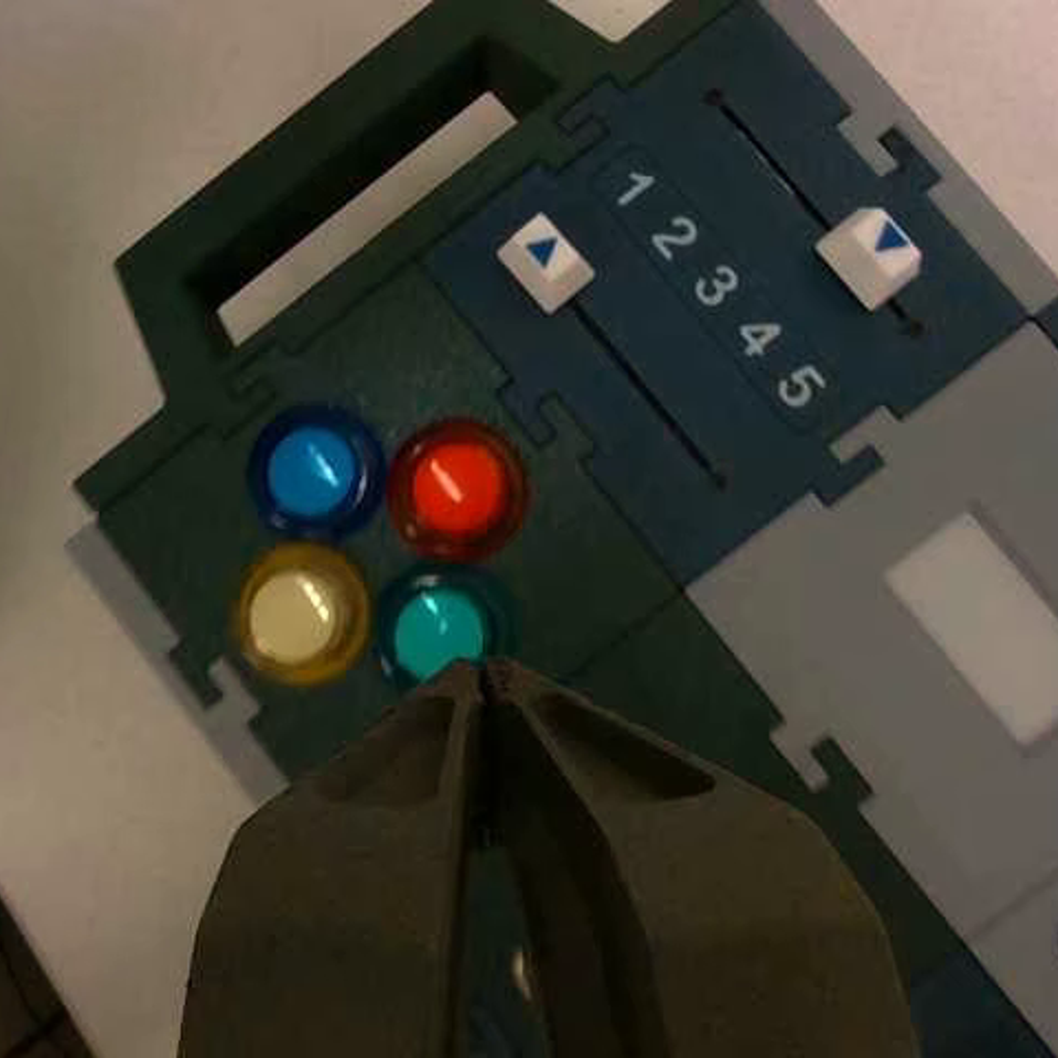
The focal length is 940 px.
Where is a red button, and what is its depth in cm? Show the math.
Pixel: (459, 492)
Endpoints: (458, 419), (458, 563)
Size in the image = 563 - 419 = 144 px
True size ≈ 3.3 cm
Distance = focal length × true size / size in the image = 940 × 3.3 / 144 = 21.5 cm
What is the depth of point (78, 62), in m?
0.327
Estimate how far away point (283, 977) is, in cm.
6.9
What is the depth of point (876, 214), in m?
0.200
